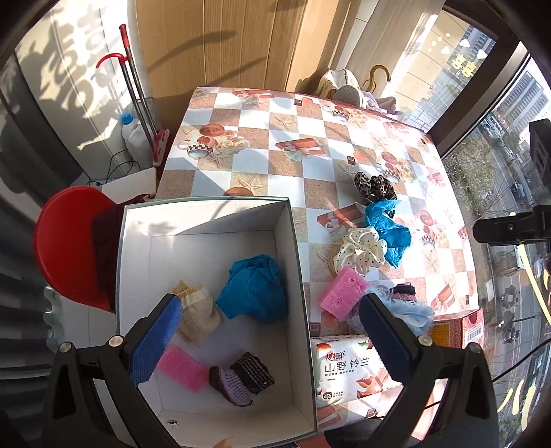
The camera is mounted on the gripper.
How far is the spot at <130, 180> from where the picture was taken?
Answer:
70.0cm
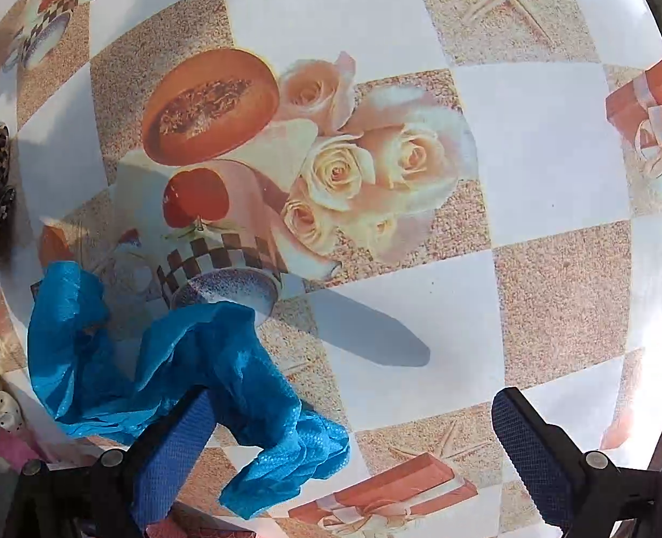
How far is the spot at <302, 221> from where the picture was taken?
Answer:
10.2cm
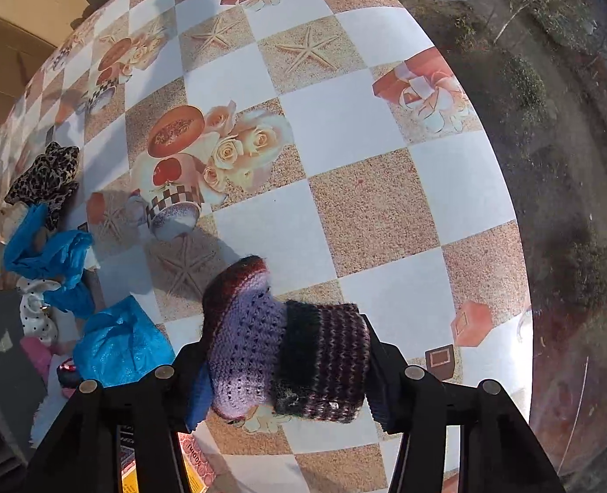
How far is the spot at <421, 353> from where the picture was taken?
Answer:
17.1cm
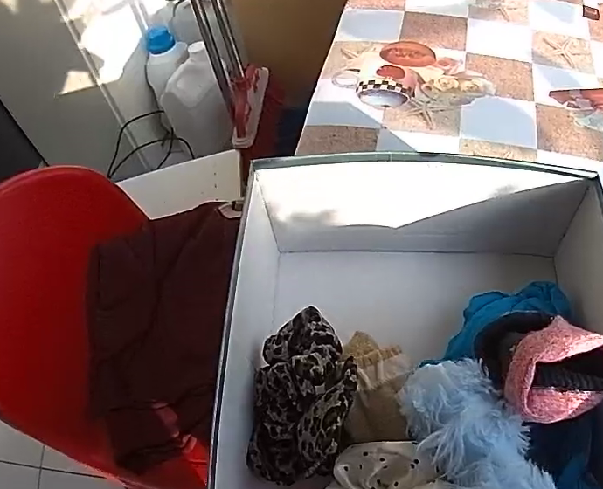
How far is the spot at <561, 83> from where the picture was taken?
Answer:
46.1cm
